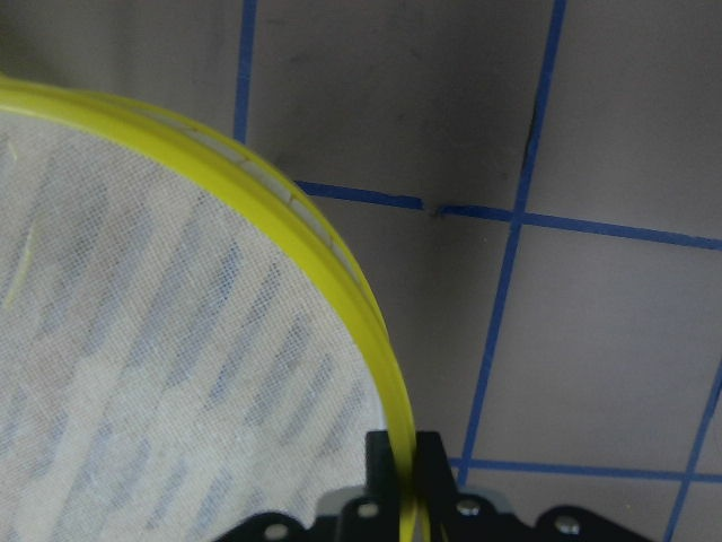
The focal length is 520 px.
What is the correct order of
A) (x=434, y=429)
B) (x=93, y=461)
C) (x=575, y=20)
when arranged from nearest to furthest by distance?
(x=93, y=461)
(x=575, y=20)
(x=434, y=429)

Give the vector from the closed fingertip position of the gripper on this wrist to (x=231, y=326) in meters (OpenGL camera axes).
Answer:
(-0.053, 0.042, -0.001)

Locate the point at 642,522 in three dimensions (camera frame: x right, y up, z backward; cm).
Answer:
(28.6, -26.5, -53.9)

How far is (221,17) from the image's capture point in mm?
384

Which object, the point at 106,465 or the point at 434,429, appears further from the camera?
the point at 434,429

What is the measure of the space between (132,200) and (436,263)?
1.078ft

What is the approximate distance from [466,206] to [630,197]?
0.14 meters

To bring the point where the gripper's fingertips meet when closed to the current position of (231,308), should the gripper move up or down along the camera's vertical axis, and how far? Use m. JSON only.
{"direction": "up", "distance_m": 0.048}

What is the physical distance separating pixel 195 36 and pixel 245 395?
1.040 ft

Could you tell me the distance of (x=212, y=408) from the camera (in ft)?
0.55

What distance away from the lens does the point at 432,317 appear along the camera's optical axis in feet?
1.51

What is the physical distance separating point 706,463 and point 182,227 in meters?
0.59

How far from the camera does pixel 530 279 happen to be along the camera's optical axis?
0.46m

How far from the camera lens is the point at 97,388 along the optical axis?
16.4 centimetres

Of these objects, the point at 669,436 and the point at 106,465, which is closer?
the point at 106,465

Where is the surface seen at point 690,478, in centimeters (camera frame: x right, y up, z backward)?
(33.2, -21.6, -53.2)

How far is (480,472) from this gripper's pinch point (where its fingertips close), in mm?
384

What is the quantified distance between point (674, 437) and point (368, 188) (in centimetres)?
39.5

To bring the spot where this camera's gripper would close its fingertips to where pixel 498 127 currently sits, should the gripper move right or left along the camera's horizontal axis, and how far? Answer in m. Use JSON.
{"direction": "right", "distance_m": 0.095}

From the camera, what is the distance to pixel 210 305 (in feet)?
0.52

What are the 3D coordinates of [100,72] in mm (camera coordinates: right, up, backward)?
(-198, 144, -385)

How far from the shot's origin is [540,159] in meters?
0.43

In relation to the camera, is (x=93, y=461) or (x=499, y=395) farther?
(x=499, y=395)

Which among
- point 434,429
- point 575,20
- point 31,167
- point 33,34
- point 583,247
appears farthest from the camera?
point 434,429

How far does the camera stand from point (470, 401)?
0.48 meters

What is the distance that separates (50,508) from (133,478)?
0.101 ft

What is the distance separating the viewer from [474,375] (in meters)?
0.48
